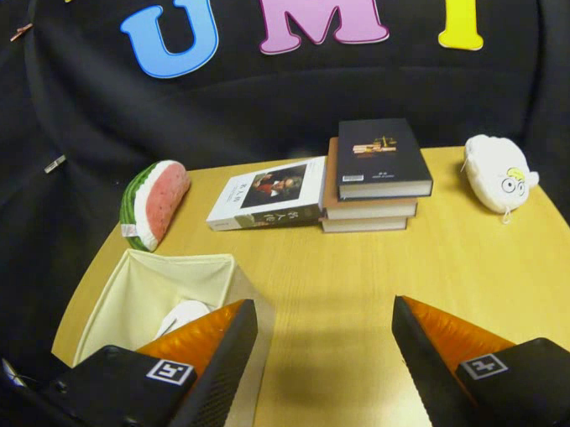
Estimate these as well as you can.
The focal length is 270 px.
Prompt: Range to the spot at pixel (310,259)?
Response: 49.1cm.

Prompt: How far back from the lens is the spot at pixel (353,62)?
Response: 63.8cm.

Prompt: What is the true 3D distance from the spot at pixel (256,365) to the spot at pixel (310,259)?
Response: 23.6cm.

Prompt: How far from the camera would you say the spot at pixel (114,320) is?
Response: 33.8cm.

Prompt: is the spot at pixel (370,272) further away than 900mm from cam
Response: No.

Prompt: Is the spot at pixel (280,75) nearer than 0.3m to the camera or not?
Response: No.

